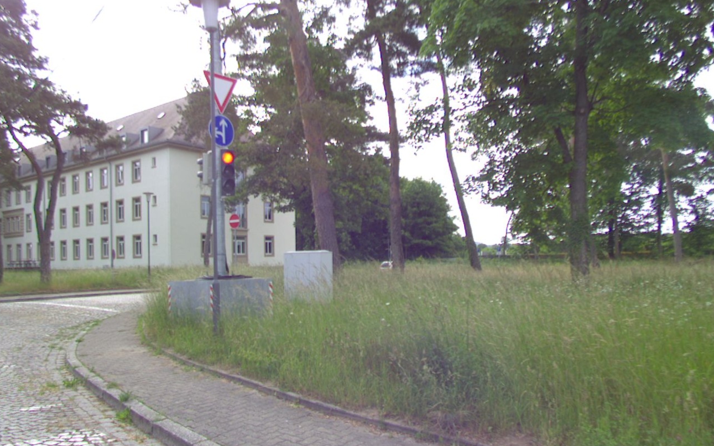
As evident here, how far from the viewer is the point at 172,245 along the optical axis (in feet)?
157

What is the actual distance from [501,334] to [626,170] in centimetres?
1547

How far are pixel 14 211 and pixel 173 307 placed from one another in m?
69.6

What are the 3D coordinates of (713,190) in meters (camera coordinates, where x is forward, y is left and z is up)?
(84.30, -50.88, 4.32)

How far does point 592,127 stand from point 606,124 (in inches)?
53.2

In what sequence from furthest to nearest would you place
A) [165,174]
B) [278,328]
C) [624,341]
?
[165,174], [278,328], [624,341]

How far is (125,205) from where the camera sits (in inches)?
2049

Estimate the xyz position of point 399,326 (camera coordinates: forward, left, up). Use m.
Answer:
(6.17, -0.46, -1.13)

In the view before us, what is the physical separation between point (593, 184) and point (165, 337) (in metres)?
16.3

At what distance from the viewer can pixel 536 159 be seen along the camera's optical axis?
62.9 ft

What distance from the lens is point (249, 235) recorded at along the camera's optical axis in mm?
55791

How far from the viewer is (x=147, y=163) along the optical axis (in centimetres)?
5019

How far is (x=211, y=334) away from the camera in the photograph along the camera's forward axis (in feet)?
27.0

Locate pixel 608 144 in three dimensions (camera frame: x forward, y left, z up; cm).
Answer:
(1906, -821, 247)

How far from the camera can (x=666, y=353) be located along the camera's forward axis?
4.72 meters

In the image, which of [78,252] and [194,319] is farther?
[78,252]

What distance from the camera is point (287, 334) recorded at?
675 cm

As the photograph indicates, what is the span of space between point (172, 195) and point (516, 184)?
3668 cm

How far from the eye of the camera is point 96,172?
55.5 meters

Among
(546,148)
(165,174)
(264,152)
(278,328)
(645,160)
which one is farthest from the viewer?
(165,174)

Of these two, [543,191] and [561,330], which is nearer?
[561,330]

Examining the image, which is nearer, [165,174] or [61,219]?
[165,174]

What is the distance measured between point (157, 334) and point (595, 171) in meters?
15.8
